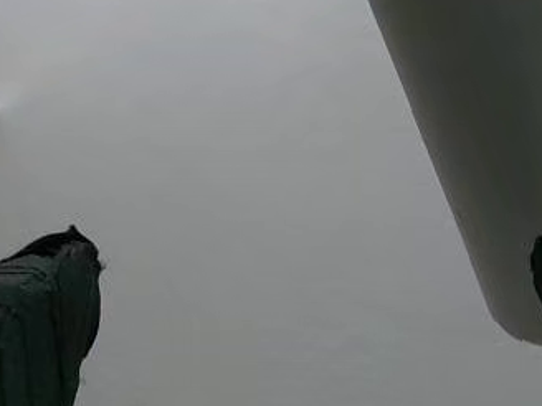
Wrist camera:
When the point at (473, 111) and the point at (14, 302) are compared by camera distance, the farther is the point at (473, 111).
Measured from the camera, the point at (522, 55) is 109 mm away.
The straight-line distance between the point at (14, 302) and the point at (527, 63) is 86 mm.
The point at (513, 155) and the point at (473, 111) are 11 mm apart.
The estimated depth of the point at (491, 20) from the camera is 105 mm.
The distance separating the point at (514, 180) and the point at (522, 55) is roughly 23 mm.
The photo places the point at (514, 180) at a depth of 120 mm.
